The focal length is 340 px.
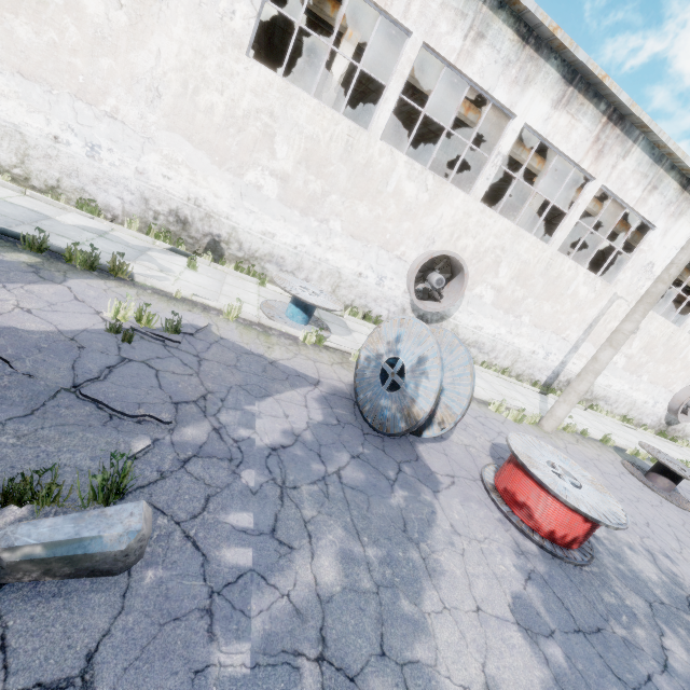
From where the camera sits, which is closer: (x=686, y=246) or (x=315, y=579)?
(x=315, y=579)

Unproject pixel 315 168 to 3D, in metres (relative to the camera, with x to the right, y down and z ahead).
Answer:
(-0.89, -5.29, 10.34)

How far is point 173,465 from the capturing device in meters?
3.67

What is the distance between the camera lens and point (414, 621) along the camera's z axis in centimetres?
335

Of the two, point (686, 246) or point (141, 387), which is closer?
point (141, 387)

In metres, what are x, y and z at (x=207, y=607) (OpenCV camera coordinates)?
(-1.07, 2.04, 2.68)

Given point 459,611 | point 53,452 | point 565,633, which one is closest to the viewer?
point 53,452

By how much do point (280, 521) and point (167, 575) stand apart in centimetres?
117

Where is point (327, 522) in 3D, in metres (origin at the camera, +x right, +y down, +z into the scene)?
(-0.20, 2.02, 3.92)

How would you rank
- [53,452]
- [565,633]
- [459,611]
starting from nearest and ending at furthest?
1. [53,452]
2. [459,611]
3. [565,633]

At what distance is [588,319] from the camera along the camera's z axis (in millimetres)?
15266

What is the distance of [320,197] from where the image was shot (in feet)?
35.2

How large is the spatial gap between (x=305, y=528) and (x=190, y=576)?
1234 mm

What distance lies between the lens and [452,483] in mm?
5805

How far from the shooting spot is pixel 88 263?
6.61 meters

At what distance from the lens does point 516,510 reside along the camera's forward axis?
18.8 ft

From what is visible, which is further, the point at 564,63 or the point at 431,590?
the point at 564,63

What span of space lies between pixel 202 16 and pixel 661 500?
17832 millimetres

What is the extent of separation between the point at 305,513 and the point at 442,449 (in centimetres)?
369

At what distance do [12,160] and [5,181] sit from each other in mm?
826

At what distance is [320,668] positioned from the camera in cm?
266

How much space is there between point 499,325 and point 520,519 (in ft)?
33.1

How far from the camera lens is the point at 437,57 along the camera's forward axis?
390 inches
